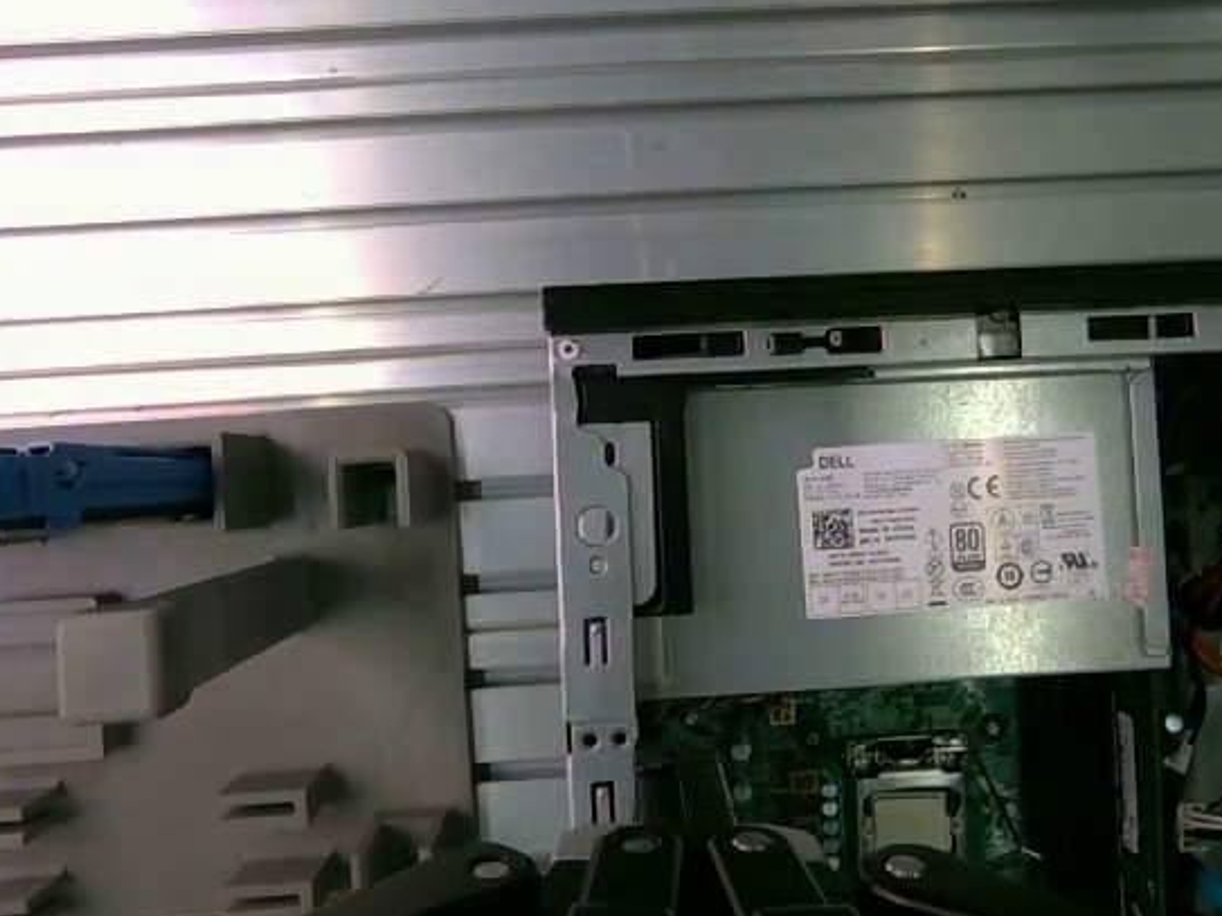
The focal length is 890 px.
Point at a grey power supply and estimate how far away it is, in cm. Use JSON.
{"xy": [919, 534], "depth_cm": 22.3}
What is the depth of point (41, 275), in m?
0.38
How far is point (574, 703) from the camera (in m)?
0.20
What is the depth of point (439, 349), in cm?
38.2
